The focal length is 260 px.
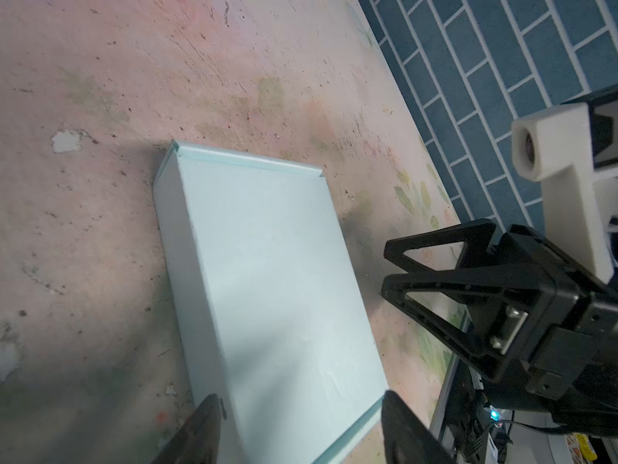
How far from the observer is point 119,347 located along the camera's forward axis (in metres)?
0.111

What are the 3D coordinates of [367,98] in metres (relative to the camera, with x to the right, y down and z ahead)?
(0.087, -0.185, 0.410)

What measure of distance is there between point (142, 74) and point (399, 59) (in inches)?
22.17

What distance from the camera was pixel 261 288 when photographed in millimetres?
124

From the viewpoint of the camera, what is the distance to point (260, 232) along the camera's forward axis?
0.136 m

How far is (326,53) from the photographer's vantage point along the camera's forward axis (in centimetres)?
36.2

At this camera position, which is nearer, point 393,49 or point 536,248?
point 536,248

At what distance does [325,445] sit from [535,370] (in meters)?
0.126

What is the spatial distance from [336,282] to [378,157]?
251mm

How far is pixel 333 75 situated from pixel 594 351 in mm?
349

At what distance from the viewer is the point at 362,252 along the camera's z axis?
10.48 inches

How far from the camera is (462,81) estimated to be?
529 millimetres

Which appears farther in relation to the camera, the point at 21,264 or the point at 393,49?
the point at 393,49

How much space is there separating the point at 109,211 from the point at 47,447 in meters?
0.094

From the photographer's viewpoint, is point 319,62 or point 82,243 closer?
point 82,243

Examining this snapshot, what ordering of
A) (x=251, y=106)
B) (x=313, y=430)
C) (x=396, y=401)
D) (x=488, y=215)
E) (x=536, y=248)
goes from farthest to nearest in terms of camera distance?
(x=488, y=215) → (x=251, y=106) → (x=536, y=248) → (x=313, y=430) → (x=396, y=401)

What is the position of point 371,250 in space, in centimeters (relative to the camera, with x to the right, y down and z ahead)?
(6.6, 2.0, 27.9)

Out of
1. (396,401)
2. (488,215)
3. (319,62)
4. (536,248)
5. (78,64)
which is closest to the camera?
(396,401)

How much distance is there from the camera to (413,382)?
0.254m

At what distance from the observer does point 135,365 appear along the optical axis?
0.369 feet

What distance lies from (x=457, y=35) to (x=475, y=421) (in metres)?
0.589

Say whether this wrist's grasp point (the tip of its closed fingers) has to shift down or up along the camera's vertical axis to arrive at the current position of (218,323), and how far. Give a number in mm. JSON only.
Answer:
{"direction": "up", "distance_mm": 23}

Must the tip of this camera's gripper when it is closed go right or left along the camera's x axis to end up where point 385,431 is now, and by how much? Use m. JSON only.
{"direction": "right", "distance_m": 0.030}

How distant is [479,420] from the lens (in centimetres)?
29.9

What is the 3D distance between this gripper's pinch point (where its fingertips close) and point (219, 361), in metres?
0.035

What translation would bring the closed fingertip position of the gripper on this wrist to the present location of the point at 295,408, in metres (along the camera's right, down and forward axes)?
(-0.002, 0.017, 0.023)

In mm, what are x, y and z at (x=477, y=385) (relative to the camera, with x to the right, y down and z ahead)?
(209, 179, 317)
